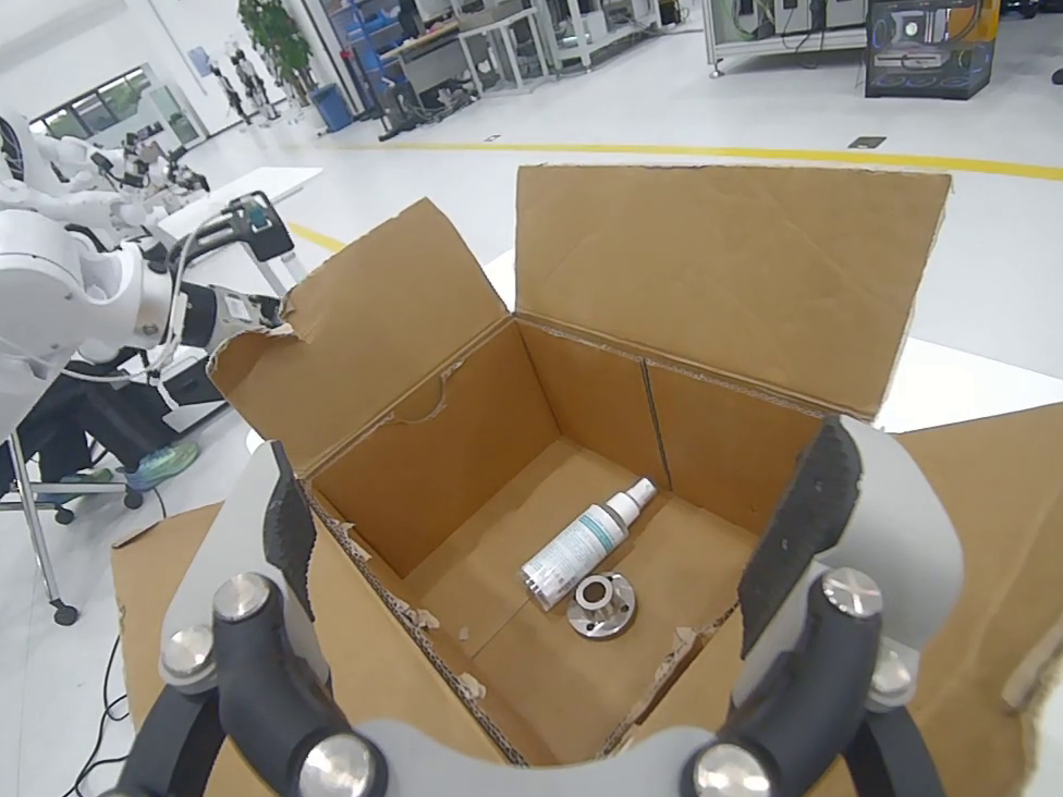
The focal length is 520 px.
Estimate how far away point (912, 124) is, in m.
2.07
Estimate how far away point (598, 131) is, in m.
3.22
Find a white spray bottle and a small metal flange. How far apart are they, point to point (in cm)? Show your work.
White spray bottle: pixel (586, 538), depth ≈ 42.1 cm
Small metal flange: pixel (603, 607), depth ≈ 38.7 cm
Offset across the image ≈ 4.5 cm
Depth offset = 42.1 − 38.7 = 3.4 cm
Distance = √(offset across the image² + depth offset²) = √(4.5² + 3.4²) = 5.6 cm
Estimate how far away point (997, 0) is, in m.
1.92
